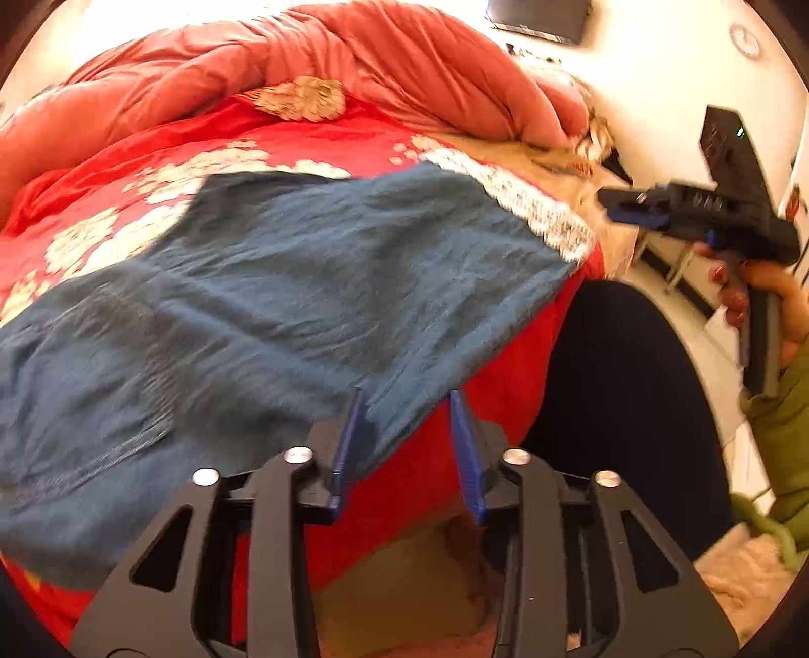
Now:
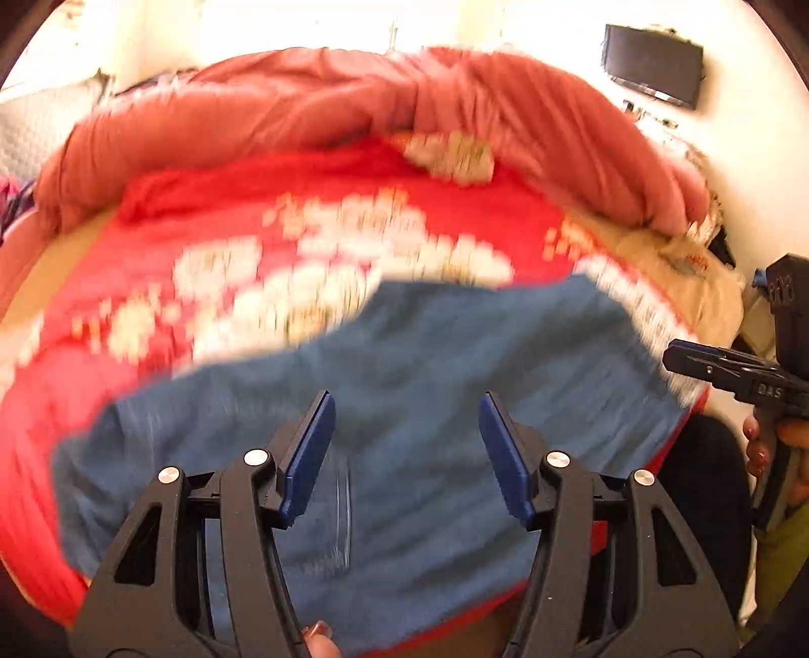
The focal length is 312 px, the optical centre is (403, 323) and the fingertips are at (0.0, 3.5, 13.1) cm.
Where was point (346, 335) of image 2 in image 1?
[168, 242]
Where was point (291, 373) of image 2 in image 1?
[111, 280]
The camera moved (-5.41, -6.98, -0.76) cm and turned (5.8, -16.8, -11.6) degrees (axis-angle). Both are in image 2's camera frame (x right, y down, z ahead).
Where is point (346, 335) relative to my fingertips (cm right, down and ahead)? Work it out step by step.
In image 1: (168, 242)
Lens distortion: too large to triangulate
Estimated depth ≈ 21.4 cm
Right of the camera = (x - centre x) * depth / focal length = (346 - 403) * 21.4 / 312 = -3.9 cm
Down from the camera = (y - centre y) * depth / focal length = (335 - 323) * 21.4 / 312 = 0.8 cm
From the fingertips = (right, down, depth) - fingertips = (-3.9, 0.8, 21.4) - (0.0, 3.5, 13.1) = (-3.9, -2.7, 8.3) cm
Between the fingers? no
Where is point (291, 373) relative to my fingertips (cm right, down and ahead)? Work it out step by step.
In image 1: (111, 280)
Lens distortion: too large to triangulate
Estimated depth ≈ 18.2 cm
Right of the camera ≈ -6.9 cm
Down from the camera ≈ 3.1 cm
From the fingertips = (right, down, depth) - fingertips = (-6.9, 3.1, 18.2) - (0.0, 3.5, 13.1) = (-6.9, -0.4, 5.1) cm
Between the fingers? no
